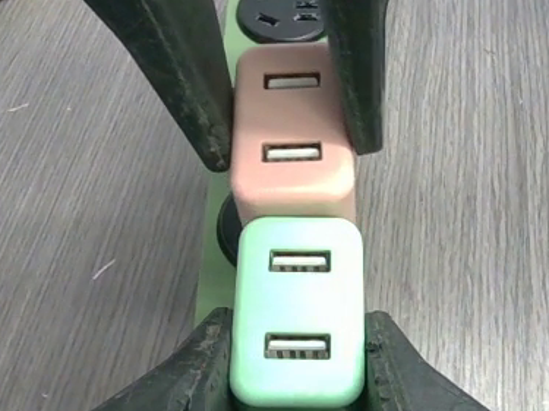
- Find the distance between the spot at pixel <151, 170> and the camera. Use metres.
- I'd say 0.250 meters.
- Which is farther out, the spot at pixel <460, 404> or the spot at pixel <488, 27>?
- The spot at pixel <488, 27>, it's more distant.
- How much farther off is the spot at pixel <286, 104> than the spot at pixel <396, 359> in metres?
- 0.029 meters.
- For this image, is the camera closer to the spot at pixel <391, 353> or not, when compared with the spot at pixel <523, 123>? Write 1 for yes and 0 for no.
- 1
- how far apart the spot at pixel <460, 404> and the spot at pixel <523, 123>
Use metres.
- roughly 0.188 meters
